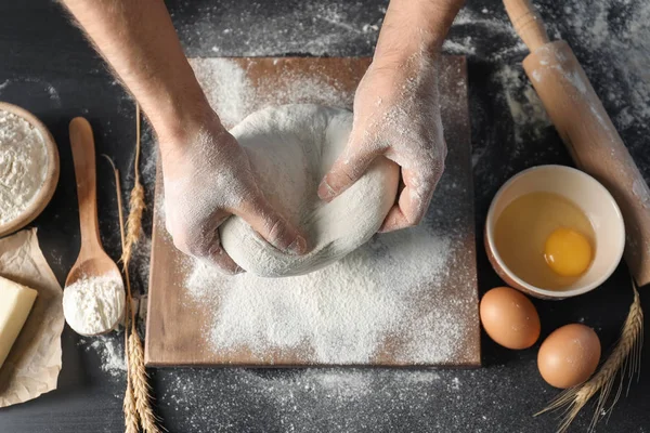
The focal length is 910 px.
check: width of the wooden cutting board at (x=415, y=313) < 10 centimetres? Yes or no?

No.

The wooden spoon at (x=88, y=217) — real length? Roughly is fine.

19 centimetres.

Is the eggshell at (x=569, y=355)'s width under 2 centimetres? Yes or no?

No.

Kindly provide the distance between the wooden cutting board at (x=415, y=313) and the dough with flour at (x=296, y=186). Roughly is fine.

16 centimetres.

The eggshell at (x=569, y=355) from the wooden spoon at (x=88, y=217), distance? Roughly is fine.

43 centimetres.

How far is the wooden spoon at (x=88, y=217) from me, looking through this camera? Roughly is fine.

81 centimetres.

Tell me the distance from the viewpoint to the dough with flour at (x=296, y=186). Roughly is fine.

70 centimetres.

Is the white ceramic bowl at (x=583, y=200) more than 20 centimetres wide, edge to edge? Yes or no?

No.

